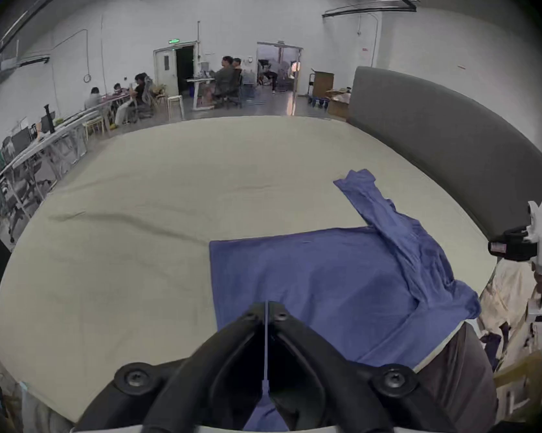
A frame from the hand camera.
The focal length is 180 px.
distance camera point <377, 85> roughly 92.1 centimetres
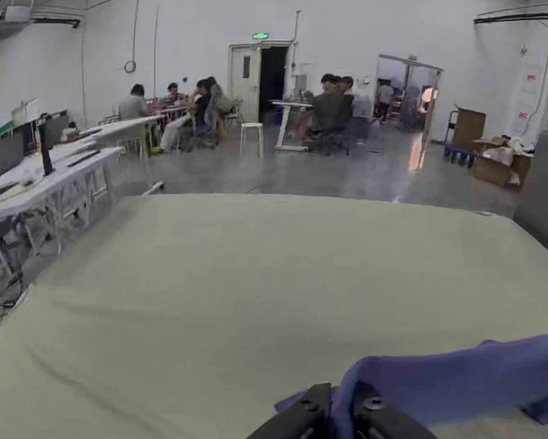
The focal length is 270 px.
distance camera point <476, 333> roughly 45.2 centimetres
